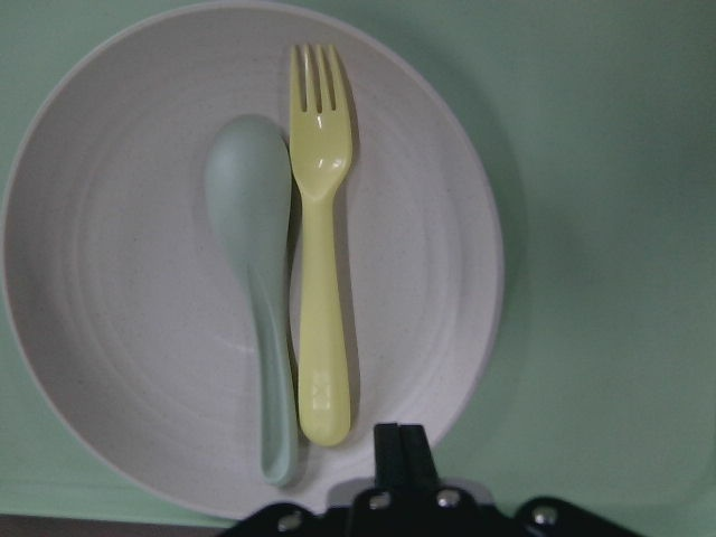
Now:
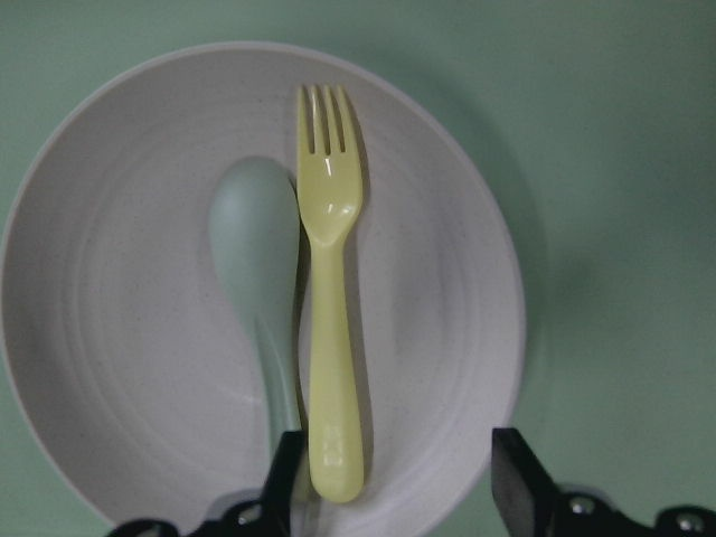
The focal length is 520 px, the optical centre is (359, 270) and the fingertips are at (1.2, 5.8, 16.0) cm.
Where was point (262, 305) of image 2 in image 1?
[255, 256]
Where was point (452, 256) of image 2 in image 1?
[437, 211]
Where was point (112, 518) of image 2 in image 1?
[111, 460]
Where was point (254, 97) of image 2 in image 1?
[249, 56]
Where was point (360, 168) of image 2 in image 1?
[350, 125]
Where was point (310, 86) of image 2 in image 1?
[303, 45]
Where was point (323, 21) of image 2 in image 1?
out of view
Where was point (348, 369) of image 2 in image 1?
[336, 317]
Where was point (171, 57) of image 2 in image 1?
[170, 14]
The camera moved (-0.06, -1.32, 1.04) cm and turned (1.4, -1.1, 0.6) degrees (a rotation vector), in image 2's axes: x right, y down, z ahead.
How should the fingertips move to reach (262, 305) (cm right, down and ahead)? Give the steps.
Match in image 1: (255, 256)
Lens distortion: small
With the camera's turn undone = (255, 256) rotated by (-1.4, 1.1, -0.6) degrees = (265, 270)
Parallax in y = 270 − 305 = -35 px
Pixels from centre = 270 − 270 = 0 px
Depth = (focal length × move down − pixels from centre × move ahead) / parallax = (520 × (-1.32) − 0 × 1.04) / (-35) = (-686.4 − 0) / (-35) = -686.4 / (-35) = 19.6 cm
Right of the camera = (x − centre x) × depth / focal length = (262 − 359) × 19.6 / 520 = -3.7 cm
Down from the camera = (y − centre y) × depth / focal length = (305 − 270) × 19.6 / 520 = 1.3 cm
From the fingertips = (right, down, depth) − fingertips = (-3.7, 1.3, 19.6) − (1.2, 5.8, 16.0) = (-4.9, -4.5, 3.6) cm
Is that point where the fingertips would close? no
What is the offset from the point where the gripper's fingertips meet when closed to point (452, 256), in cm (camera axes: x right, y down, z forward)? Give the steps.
Match in image 1: (437, 211)
Lens distortion: small
With the camera's turn undone = (437, 211) rotated by (-1.4, 1.1, -0.6) degrees = (446, 223)
Parallax in y = 223 − 256 = -33 px
Pixels from centre = 223 − 270 = -47 px
Depth = (focal length × move down − pixels from centre × move ahead) / parallax = (520 × (-1.32) − (-47) × 1.04) / (-33) = (-686.4 − (-48.88)) / (-33) = -637.52 / (-33) = 19.3 cm
Right of the camera = (x − centre x) × depth / focal length = (452 − 359) × 19.3 / 520 = 3.5 cm
Down from the camera = (y − centre y) × depth / focal length = (256 − 270) × 19.3 / 520 = -0.5 cm
From the fingertips = (right, down, depth) − fingertips = (3.5, -0.5, 19.3) − (1.2, 5.8, 16.0) = (2.3, -6.3, 3.3) cm
Is that point where the fingertips would close? no
